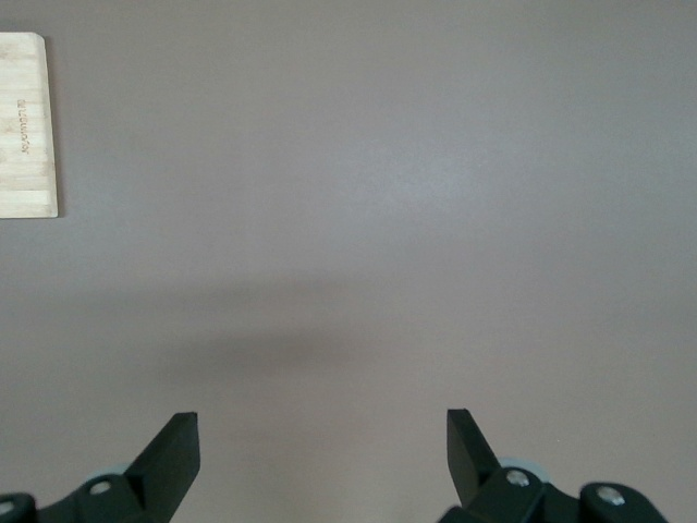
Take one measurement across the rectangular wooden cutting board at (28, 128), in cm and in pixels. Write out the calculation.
Actual size ≈ 23.9 cm
Edge pixels: (28, 33), (28, 217)
Apparent size = 217 - 33 = 184 px
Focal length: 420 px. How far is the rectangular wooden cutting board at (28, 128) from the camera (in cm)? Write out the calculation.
Depth = focal length · actual size / apparent size = 420 · 23.9 / 184 = 54.6 cm
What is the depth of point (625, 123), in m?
0.56
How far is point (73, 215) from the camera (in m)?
0.58
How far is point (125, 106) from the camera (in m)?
0.56
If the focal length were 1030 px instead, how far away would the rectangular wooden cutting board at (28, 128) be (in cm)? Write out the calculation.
Depth = focal length · actual size / apparent size = 1030 · 23.9 / 184 = 133.8 cm
